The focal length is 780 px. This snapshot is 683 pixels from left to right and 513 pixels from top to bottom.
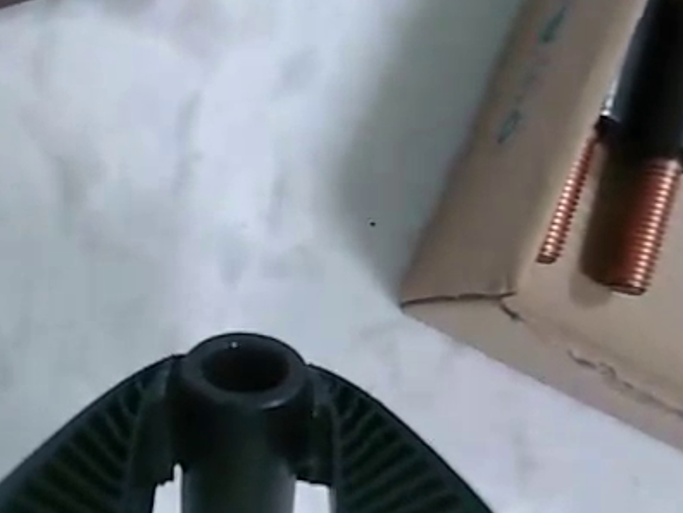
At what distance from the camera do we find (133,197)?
15.9 centimetres

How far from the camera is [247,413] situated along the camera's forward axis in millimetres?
112

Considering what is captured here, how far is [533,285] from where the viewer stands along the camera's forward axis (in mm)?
173

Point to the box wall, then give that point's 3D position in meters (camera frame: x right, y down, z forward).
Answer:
(528, 139), at (0.033, -0.021, 0.141)

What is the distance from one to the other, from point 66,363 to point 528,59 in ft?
0.369

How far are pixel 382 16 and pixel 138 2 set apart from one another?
53 mm

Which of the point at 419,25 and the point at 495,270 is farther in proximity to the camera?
the point at 419,25

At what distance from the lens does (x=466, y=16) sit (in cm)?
18.0

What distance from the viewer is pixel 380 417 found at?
11.5 centimetres

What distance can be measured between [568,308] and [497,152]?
0.136 feet

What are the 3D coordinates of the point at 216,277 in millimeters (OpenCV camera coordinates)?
(-26, 4, 161)

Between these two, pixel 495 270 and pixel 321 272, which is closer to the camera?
pixel 495 270

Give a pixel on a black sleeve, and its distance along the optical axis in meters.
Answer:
[238,475], 0.117 meters

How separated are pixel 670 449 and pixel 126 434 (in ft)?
0.405

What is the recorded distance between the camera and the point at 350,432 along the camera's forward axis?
112 mm

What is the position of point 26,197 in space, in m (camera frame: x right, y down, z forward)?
(-0.063, -0.012, 0.154)

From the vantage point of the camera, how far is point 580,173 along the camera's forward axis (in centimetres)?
17.1

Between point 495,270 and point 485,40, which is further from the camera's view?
point 485,40

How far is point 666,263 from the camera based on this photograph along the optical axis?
179mm
